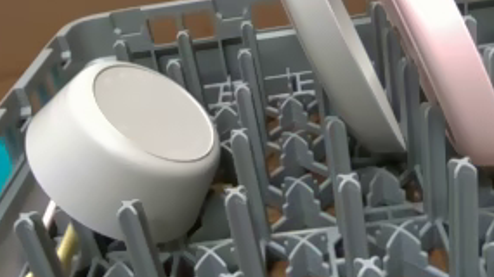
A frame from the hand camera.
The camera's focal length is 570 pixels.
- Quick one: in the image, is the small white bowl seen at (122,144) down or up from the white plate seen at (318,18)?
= down
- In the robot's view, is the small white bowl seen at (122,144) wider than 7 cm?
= Yes
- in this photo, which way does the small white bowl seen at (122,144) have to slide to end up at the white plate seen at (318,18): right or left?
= right
